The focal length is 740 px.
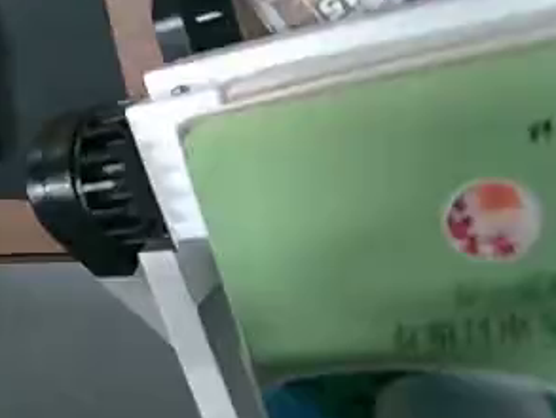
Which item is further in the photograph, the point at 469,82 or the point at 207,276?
the point at 207,276

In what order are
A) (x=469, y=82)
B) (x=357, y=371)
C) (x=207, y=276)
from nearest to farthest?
(x=469, y=82), (x=357, y=371), (x=207, y=276)

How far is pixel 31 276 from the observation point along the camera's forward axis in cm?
41.3

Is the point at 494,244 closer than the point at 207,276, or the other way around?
the point at 494,244

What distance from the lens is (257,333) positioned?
14.9 cm

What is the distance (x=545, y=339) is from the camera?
5.51 inches

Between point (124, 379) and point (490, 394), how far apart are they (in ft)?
1.011

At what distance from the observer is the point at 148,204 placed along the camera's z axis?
0.620 feet

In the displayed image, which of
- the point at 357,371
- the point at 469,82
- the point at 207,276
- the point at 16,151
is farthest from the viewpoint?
the point at 16,151

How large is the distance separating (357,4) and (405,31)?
122mm

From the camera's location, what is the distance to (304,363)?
15.0 cm

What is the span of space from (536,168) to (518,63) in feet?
0.059

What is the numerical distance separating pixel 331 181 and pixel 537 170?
3.5 centimetres

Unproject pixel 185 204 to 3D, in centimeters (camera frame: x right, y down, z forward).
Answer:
(-2.4, -0.1, 18.7)

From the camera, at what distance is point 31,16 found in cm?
34.2

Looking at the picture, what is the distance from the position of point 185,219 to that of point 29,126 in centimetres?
21.6

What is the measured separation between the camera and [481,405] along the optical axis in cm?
14.7

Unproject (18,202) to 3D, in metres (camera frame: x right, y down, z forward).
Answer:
(-0.147, -0.004, 0.402)

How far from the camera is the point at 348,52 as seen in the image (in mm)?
163

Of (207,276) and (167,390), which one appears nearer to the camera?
(207,276)

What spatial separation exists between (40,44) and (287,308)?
0.829 ft

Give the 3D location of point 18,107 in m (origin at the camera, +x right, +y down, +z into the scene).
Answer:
(-0.135, -0.053, 0.370)

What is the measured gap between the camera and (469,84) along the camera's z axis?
12.6 cm
